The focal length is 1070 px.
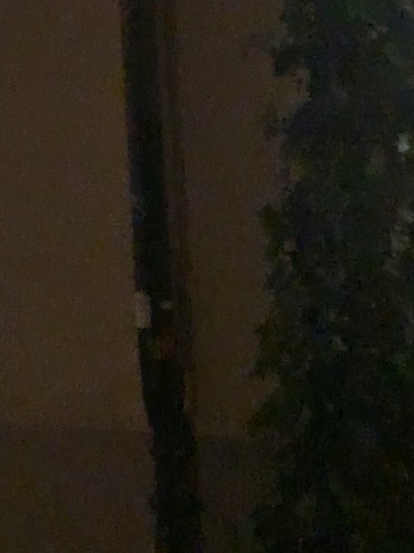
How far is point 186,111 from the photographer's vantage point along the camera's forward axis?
2854 mm

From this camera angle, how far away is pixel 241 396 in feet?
9.37

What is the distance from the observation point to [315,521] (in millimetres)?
2220

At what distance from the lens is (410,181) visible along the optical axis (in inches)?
87.8

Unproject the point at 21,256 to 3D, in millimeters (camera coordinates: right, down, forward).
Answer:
(-534, -57, 3070)

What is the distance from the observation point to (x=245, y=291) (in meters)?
2.81

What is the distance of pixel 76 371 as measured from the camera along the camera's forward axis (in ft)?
9.98

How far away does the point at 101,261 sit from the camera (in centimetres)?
299

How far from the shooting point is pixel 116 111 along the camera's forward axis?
2914mm

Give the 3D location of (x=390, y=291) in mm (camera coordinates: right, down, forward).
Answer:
(376, 31, 2213)

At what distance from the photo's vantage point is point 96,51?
2.93 metres
